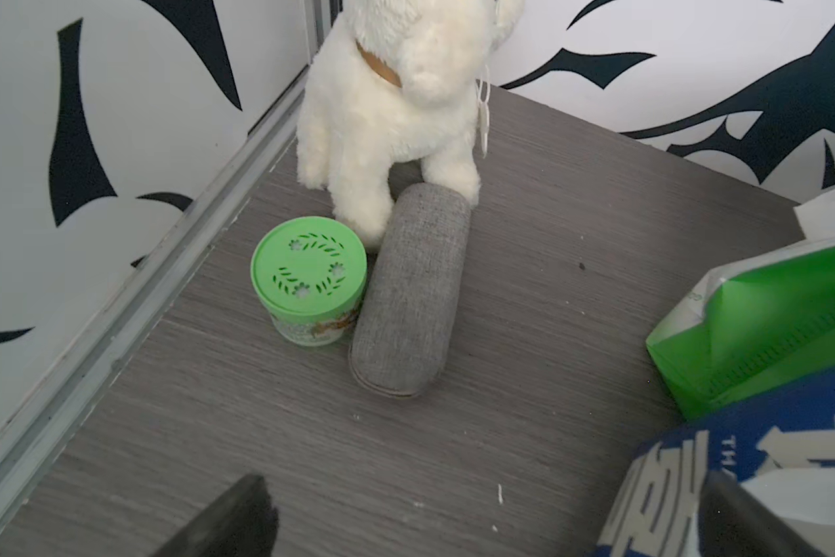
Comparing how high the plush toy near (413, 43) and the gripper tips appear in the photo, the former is higher.
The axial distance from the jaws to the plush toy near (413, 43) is 19.0 cm.
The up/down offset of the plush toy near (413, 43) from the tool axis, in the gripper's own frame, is 7.5 cm up.
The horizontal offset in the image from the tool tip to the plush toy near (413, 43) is 3.3 cm left.
